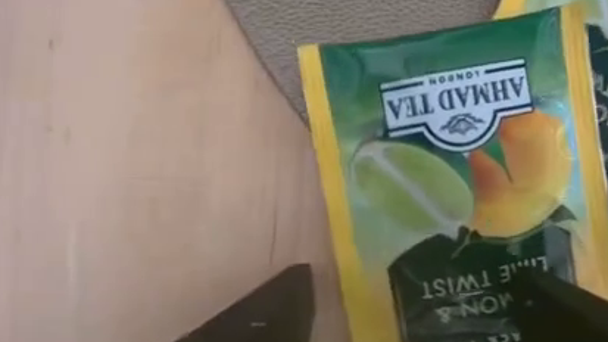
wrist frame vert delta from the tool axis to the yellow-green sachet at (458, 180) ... up 2.5 centimeters
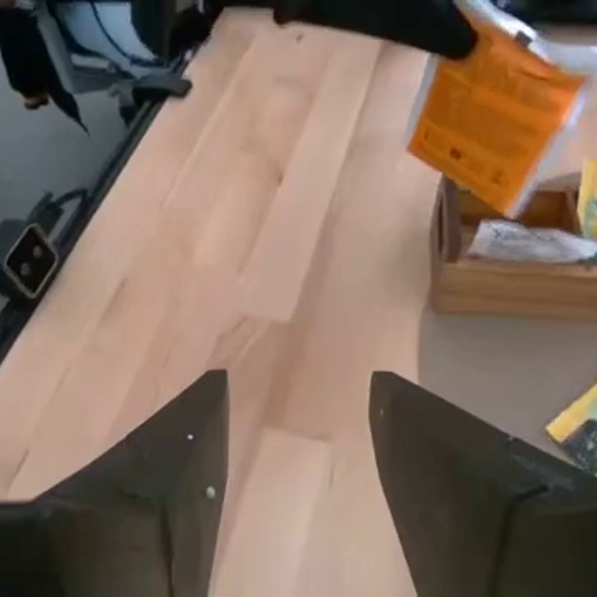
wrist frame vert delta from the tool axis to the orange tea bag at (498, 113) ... up 5.1 centimeters
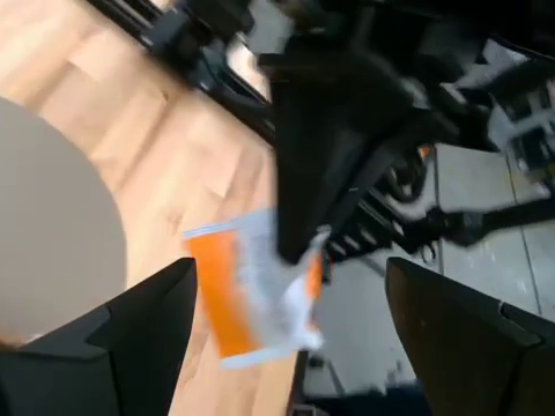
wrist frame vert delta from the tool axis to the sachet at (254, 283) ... down 2.5 centimeters
